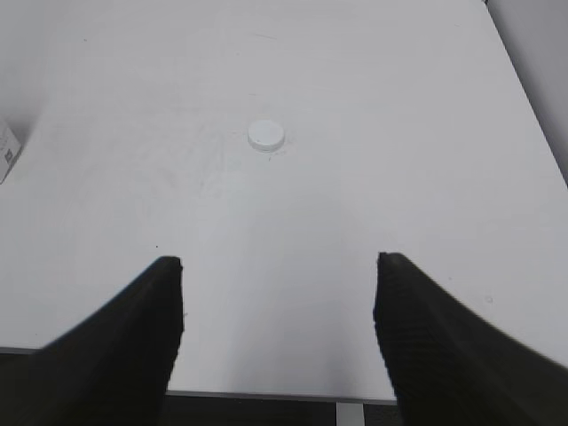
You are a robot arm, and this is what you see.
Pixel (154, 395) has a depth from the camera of 9.7 cm.
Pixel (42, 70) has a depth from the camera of 51.6 cm.
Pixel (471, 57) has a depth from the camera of 57.3 cm.
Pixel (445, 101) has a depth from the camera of 51.7 cm.
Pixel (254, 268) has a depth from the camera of 37.5 cm.
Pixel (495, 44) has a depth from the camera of 59.3 cm.
